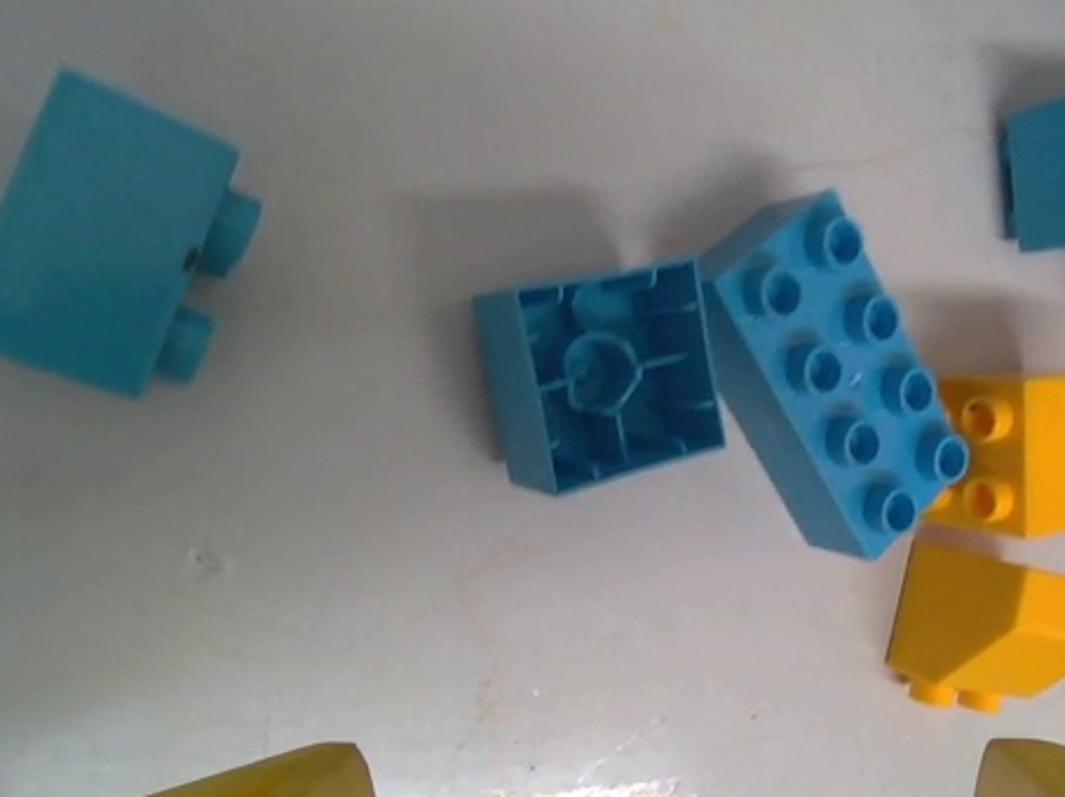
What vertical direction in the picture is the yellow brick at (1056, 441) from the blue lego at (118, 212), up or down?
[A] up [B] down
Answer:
B
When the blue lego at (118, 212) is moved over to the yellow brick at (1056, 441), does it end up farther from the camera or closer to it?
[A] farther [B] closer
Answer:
A
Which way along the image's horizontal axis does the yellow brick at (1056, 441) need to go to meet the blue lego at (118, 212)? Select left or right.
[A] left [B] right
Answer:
A
